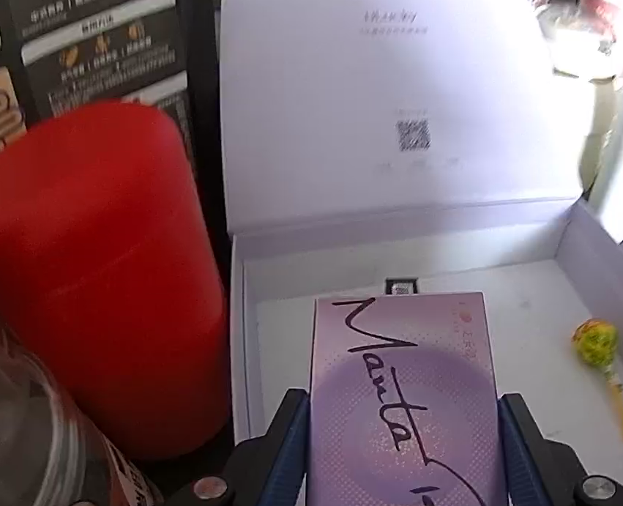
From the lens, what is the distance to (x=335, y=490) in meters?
0.098

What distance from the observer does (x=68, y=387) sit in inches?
5.82

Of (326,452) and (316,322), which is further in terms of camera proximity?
(316,322)

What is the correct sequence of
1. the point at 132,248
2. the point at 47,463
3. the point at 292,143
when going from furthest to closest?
the point at 292,143 → the point at 132,248 → the point at 47,463

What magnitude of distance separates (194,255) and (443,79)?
18.9cm

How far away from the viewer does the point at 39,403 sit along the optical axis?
116 millimetres

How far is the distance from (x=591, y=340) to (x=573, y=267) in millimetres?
70

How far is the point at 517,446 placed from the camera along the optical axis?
0.085 meters

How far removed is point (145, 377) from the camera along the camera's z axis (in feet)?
0.542

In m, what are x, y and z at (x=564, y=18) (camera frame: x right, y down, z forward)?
(0.180, -0.184, 0.267)

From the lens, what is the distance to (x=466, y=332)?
0.388 feet

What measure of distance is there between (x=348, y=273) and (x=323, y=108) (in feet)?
0.332

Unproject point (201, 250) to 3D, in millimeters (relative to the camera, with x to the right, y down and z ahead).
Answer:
(-46, -2, 185)

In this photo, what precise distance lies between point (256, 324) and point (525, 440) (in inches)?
7.82

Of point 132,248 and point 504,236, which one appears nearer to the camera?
point 132,248

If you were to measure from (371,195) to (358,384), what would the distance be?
0.155 meters

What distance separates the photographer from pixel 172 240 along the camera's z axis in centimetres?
15.8

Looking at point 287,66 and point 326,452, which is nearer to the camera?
point 326,452

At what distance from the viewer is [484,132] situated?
0.257m

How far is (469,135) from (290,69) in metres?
0.117

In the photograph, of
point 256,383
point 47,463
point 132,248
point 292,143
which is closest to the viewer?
point 47,463

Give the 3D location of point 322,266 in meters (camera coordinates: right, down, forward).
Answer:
(0.007, 0.008, 0.270)

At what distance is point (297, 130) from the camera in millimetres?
255
